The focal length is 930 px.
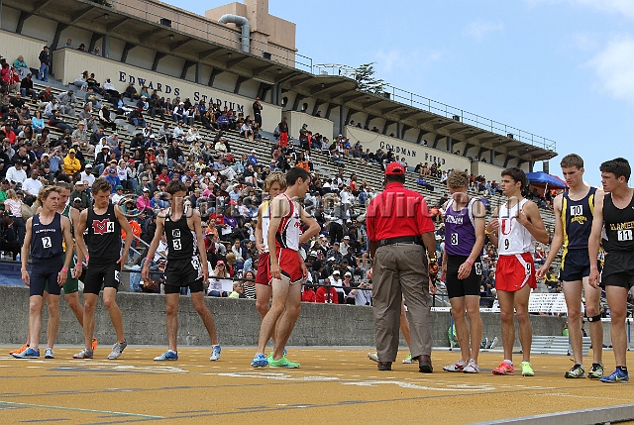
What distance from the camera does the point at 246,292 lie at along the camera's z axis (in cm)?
1964

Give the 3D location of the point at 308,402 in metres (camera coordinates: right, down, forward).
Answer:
(-0.05, 1.20, 5.87)

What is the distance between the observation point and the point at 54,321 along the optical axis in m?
11.4

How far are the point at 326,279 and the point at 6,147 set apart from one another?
26.8ft

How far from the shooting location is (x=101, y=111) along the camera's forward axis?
1146 inches

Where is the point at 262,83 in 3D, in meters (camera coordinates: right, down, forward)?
(-2.69, -6.31, 45.66)

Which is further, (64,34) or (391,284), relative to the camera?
(64,34)

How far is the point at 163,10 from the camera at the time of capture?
4400cm

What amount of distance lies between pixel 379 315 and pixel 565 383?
2.13 meters

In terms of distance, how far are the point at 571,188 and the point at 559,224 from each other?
0.42m

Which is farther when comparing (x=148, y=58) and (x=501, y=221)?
(x=148, y=58)

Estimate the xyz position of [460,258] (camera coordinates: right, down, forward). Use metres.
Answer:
(1.54, 0.49, 10.05)

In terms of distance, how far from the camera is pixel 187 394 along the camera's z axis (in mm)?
6188

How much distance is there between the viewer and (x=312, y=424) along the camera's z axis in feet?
15.6

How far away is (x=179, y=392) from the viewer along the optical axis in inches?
249

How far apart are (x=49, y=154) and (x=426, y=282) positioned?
15.0 m

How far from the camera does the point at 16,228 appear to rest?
16672mm

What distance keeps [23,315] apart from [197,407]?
10.4m

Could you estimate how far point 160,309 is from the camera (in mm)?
17234

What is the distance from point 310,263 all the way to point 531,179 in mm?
34937

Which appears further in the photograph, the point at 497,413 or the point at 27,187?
the point at 27,187

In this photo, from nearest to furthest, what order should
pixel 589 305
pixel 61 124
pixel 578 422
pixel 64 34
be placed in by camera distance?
pixel 578 422
pixel 589 305
pixel 61 124
pixel 64 34

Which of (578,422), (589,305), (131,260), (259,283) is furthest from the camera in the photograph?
(131,260)
